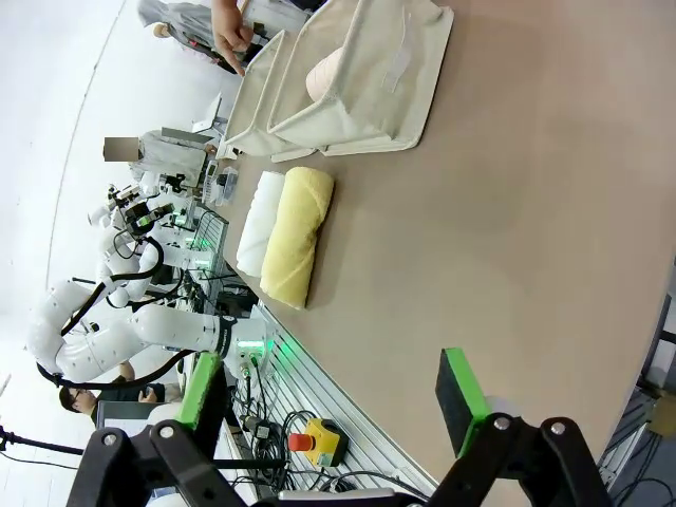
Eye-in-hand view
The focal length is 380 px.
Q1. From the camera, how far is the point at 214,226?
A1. From where the picture was taken, the point at 214,226 is about 2.39 m away.

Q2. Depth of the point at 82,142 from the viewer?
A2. Measured from the camera, the point at 82,142 is 3.79 m away.

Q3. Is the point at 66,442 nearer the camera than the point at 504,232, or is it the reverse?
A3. Between the point at 66,442 and the point at 504,232, the lens is nearest to the point at 504,232.

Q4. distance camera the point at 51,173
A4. The point at 51,173 lies at roughly 3.61 m from the camera.

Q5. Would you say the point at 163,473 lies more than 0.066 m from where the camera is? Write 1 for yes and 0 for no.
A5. 1

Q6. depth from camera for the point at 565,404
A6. The point at 565,404 sits 0.24 m from the camera.

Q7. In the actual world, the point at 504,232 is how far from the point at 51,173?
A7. Measured point to point, the point at 504,232 and the point at 51,173 are 5.01 m apart.

